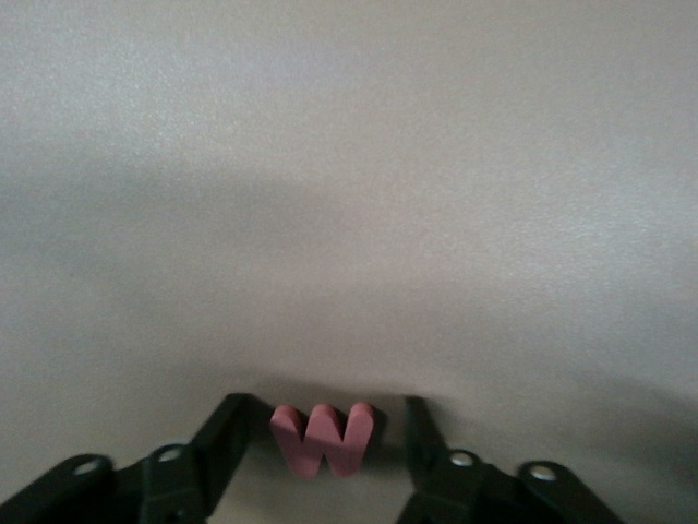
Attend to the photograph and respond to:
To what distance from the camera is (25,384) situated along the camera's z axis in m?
0.152

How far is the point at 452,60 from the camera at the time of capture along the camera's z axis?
0.450ft

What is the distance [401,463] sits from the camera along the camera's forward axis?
153mm

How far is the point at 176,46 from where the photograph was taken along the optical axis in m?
0.138

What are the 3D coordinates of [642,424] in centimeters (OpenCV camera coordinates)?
(10.4, 5.6, 14.9)

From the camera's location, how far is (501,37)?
0.136 meters

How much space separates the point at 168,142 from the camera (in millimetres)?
142

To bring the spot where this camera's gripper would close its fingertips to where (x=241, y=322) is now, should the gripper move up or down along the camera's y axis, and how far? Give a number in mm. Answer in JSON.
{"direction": "up", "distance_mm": 43}

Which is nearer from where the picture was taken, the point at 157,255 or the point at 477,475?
the point at 477,475

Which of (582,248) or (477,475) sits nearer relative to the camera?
(477,475)

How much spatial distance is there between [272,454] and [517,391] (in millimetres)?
91

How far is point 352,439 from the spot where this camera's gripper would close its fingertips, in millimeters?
23

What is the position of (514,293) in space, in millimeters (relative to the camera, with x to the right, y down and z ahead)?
(56, 9, 145)

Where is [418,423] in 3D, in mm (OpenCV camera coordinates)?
(21, 50, 135)

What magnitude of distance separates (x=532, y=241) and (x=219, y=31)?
0.125 metres

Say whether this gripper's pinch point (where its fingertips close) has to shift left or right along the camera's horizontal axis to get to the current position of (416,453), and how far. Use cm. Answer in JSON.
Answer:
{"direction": "right", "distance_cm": 3.0}

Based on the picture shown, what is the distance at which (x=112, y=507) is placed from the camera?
0.333 ft

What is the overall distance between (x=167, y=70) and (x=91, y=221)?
0.058 metres

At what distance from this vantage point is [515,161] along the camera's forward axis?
0.460ft

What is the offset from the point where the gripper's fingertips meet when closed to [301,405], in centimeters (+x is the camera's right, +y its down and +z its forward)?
(-0.8, -1.3, -1.3)

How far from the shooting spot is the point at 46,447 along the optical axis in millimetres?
155

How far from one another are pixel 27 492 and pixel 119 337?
6.1cm

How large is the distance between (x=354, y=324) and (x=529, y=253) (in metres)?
0.064

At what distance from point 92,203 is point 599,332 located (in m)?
0.181
